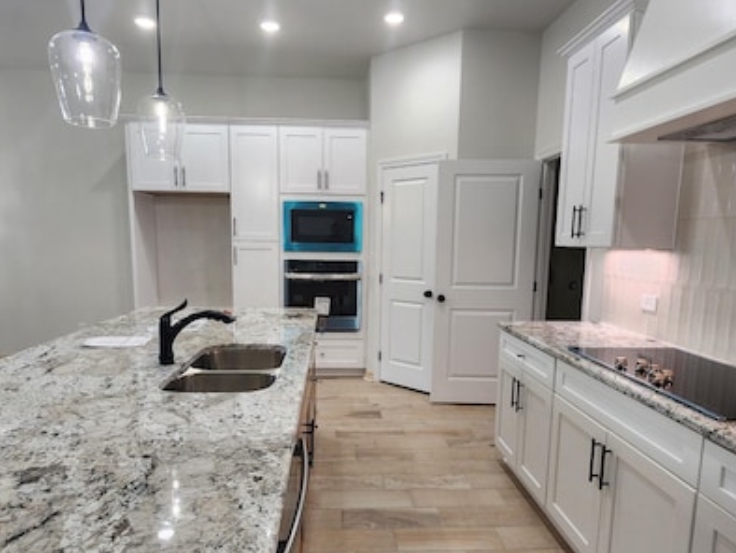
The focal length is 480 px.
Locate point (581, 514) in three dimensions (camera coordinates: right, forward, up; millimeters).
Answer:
(889, 1960, -997)

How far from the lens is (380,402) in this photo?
13.4ft

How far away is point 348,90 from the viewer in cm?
516

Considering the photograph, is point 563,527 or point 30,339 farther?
point 30,339

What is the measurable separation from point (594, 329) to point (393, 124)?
266 centimetres

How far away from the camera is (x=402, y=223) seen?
172 inches

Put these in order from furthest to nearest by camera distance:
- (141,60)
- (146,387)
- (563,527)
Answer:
1. (141,60)
2. (563,527)
3. (146,387)

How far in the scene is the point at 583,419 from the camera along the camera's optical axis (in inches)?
77.2

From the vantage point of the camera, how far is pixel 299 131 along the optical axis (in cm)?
459

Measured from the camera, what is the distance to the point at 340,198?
465cm

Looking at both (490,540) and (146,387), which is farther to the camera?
(490,540)

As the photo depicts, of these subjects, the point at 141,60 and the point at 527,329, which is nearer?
the point at 527,329

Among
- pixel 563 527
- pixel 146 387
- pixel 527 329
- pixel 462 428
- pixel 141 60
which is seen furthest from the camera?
pixel 141 60

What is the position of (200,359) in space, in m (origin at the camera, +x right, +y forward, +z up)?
(-0.71, 2.02, -0.36)

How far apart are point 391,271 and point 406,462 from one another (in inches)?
75.7

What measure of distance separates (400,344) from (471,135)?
6.26 ft

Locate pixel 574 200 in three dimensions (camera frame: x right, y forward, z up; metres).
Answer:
(1.15, 2.77, 0.41)

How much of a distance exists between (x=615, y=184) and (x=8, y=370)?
265 cm

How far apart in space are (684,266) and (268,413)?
210 cm

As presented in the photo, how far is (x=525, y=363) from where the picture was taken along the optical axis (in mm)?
2548

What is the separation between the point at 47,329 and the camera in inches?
202

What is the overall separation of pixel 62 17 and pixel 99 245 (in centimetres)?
213

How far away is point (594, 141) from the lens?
8.44 feet
